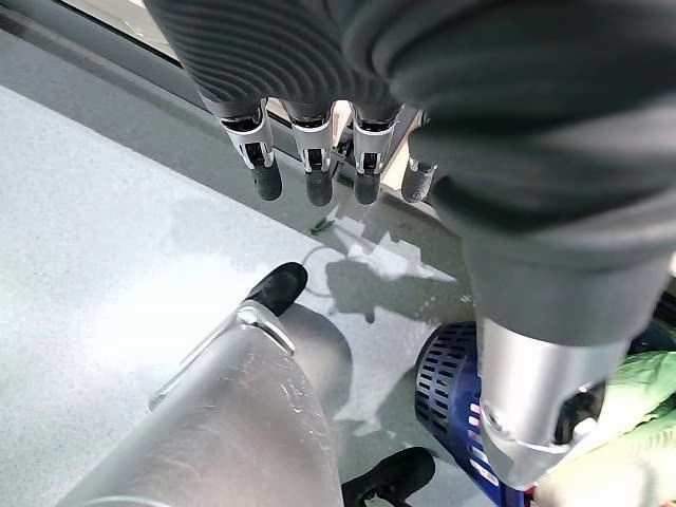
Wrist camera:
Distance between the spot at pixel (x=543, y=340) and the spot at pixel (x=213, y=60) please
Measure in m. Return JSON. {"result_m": 0.103}
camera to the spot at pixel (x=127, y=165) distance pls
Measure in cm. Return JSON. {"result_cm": 61.6}
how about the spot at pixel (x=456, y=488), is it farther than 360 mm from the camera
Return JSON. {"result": true}
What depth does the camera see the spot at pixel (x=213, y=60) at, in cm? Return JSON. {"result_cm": 8.1}
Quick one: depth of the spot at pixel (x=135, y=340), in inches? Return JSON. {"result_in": 23.9}
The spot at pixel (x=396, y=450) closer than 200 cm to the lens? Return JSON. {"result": true}
